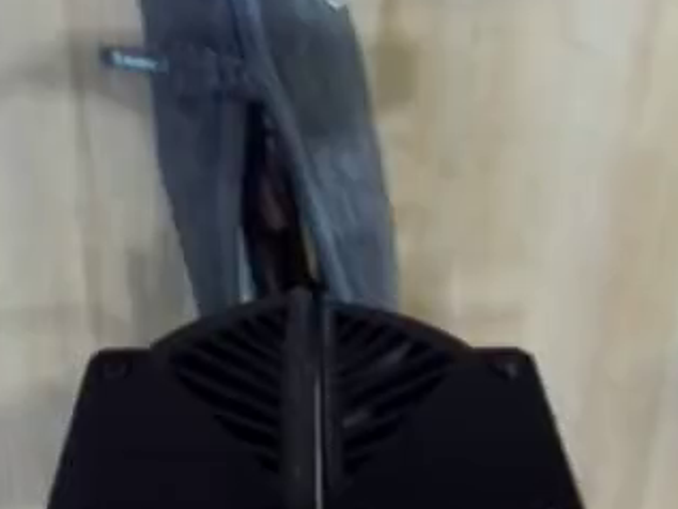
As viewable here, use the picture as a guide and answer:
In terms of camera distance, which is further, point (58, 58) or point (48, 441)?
point (48, 441)

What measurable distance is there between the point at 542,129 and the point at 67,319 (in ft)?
0.820

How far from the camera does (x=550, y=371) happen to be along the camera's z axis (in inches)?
17.42

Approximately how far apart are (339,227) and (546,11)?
16.7cm

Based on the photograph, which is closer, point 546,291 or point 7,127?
point 7,127

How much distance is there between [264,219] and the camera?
0.948ft

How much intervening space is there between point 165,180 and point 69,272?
0.084m

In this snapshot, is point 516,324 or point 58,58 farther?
point 516,324

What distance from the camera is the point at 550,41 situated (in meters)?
0.378

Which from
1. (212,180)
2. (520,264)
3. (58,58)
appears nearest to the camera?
(212,180)

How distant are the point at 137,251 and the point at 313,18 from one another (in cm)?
15.0

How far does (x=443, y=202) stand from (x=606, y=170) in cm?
8.7

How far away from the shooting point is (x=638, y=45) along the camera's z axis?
38.8 centimetres

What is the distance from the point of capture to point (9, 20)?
32.2cm

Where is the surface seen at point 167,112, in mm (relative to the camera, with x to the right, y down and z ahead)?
(-68, -57, 309)

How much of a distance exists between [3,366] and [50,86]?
139mm

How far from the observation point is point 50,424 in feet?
1.276

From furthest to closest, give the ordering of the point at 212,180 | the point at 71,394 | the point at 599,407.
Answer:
the point at 599,407
the point at 71,394
the point at 212,180

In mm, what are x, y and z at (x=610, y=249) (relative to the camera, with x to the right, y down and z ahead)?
(144, -3, 424)

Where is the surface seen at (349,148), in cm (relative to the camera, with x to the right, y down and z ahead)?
(0.4, -3.9, 29.0)

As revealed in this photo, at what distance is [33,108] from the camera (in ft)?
1.103

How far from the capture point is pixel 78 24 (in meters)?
0.329

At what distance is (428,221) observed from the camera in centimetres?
39.6
